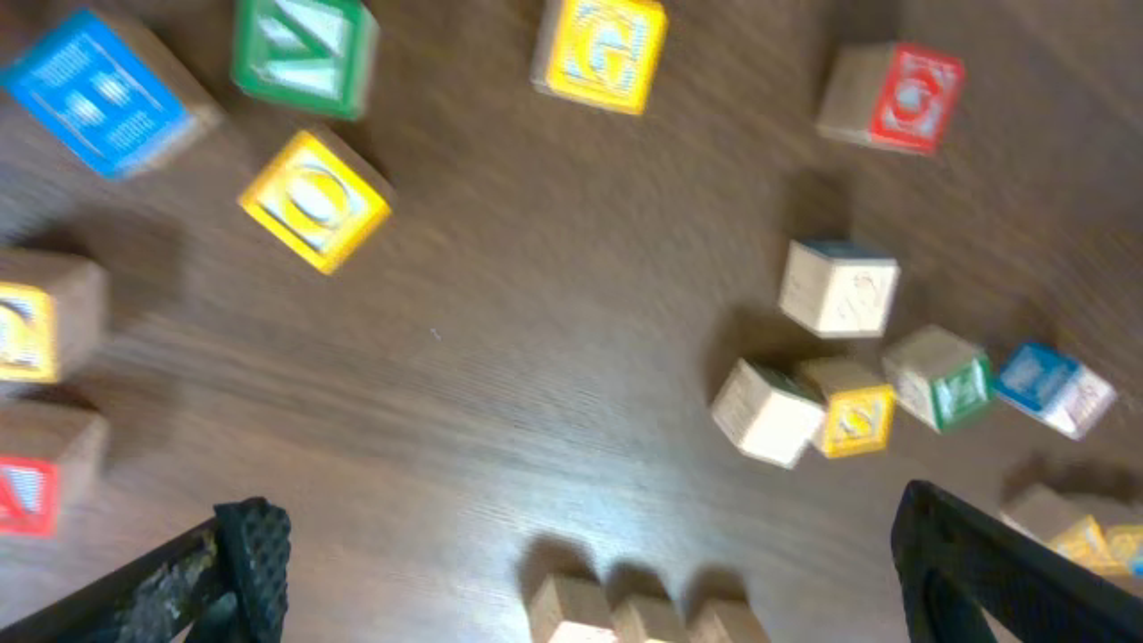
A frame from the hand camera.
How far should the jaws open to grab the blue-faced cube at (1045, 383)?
0.033 meters.
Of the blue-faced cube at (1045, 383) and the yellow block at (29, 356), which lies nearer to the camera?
The yellow block.
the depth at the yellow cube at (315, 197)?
0.170 meters.
